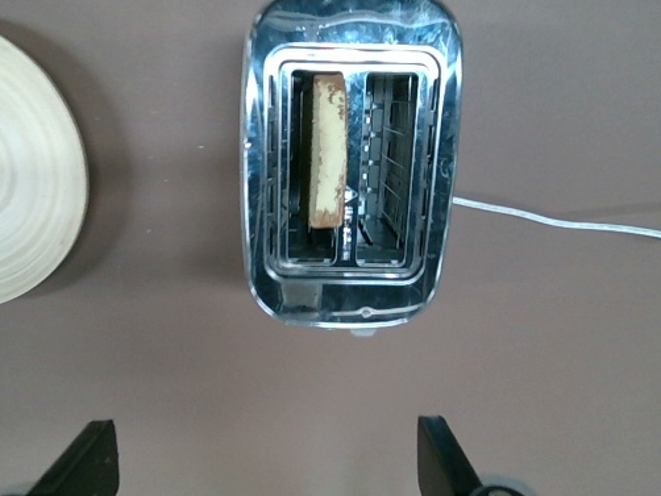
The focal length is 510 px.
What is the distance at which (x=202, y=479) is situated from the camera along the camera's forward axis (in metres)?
0.646

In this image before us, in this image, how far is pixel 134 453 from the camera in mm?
630

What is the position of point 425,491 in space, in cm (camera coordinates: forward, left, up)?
(14.6, -2.7, -6.9)

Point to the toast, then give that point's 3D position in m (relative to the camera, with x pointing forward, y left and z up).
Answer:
(328, 166), at (0.333, 0.002, 0.053)

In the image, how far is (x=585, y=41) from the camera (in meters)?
0.521

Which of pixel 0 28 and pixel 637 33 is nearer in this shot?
pixel 0 28

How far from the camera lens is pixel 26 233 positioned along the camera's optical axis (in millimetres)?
519

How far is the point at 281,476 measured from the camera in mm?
651

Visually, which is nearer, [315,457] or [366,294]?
[366,294]

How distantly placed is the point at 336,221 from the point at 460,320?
0.309 meters

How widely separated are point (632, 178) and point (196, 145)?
46.9cm

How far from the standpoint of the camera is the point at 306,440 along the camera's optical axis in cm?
63.8

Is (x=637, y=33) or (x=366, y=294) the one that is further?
(x=637, y=33)

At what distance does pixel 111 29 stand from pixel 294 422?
0.488 metres

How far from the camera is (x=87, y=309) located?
57.3cm

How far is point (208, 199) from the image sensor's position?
1.789ft

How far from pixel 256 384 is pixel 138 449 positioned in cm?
17.6

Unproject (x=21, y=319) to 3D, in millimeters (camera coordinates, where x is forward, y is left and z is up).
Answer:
(573, 360, -83)
